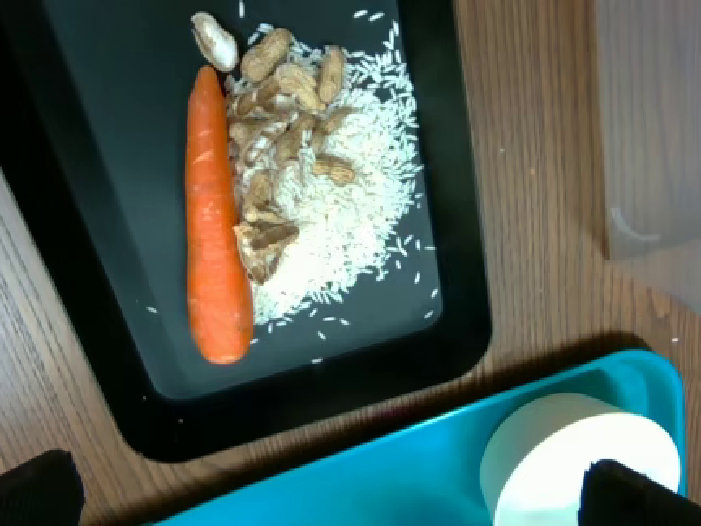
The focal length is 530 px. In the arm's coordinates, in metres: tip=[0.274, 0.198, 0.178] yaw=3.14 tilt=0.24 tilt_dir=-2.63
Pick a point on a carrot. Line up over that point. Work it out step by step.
Carrot: pixel (218, 281)
Going straight down, the gripper lands at: (257, 253)
Error right in the image ≈ -0.019 m
Error up in the image ≈ -0.013 m
Image right, in the arm's axes = (cos(yaw), sin(yaw)) = (cos(3.14), sin(3.14)) = (-1.000, 0.002)
Image up, in the arm's axes = (-sin(yaw), cos(yaw)) = (-0.002, -1.000)
Move = error right · image right + error up · image up = -0.019 · (-1.000, 0.002) + (-0.013) · (-0.002, -1.000) = (0.019, 0.013) m
Target = tip + move = (0.274, 0.198) + (0.019, 0.013) = (0.293, 0.211) m
Distance to move = √(0.019² + 0.013²) = 0.023 m
Lined up before moving (within 0.02 m)? 0.023 ≥ 0.02, so no
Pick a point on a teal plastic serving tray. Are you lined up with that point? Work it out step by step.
Teal plastic serving tray: pixel (375, 504)
Going straight down, the gripper lands at: (257, 253)
Error right in the image ≈ 0.071 m
Error up in the image ≈ -0.178 m
Image right, in the arm's axes = (cos(yaw), sin(yaw)) = (cos(3.14), sin(3.14)) = (-1.000, 0.002)
Image up, in the arm's axes = (-sin(yaw), cos(yaw)) = (-0.002, -1.000)
Move = error right · image right + error up · image up = 0.071 · (-1.000, 0.002) + (-0.178) · (-0.002, -1.000) = (-0.071, 0.178) m
Target = tip + move = (0.274, 0.198) + (-0.071, 0.178) = (0.203, 0.376) m
Distance to move = √((-0.071)² + 0.178²) = 0.192 m
Lined up (within 0.02 m)? 0.192 ≥ 0.02, so no
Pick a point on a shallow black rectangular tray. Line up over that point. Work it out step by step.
Shallow black rectangular tray: pixel (88, 145)
Going straight down, the gripper lands at: (257, 253)
Error right in the image ≈ -0.072 m
Error up in the image ≈ 0.047 m
Image right, in the arm's axes = (cos(yaw), sin(yaw)) = (cos(3.14), sin(3.14)) = (-1.000, 0.002)
Image up, in the arm's axes = (-sin(yaw), cos(yaw)) = (-0.002, -1.000)
Move = error right · image right + error up · image up = -0.072 · (-1.000, 0.002) + 0.047 · (-0.002, -1.000) = (0.072, -0.047) m
Target = tip + move = (0.274, 0.198) + (0.072, -0.047) = (0.346, 0.151) m
Distance to move = √(0.072² + (-0.047)²) = 0.086 m
Lined up before moving (within 0.02 m)? 0.086 ≥ 0.02, so no
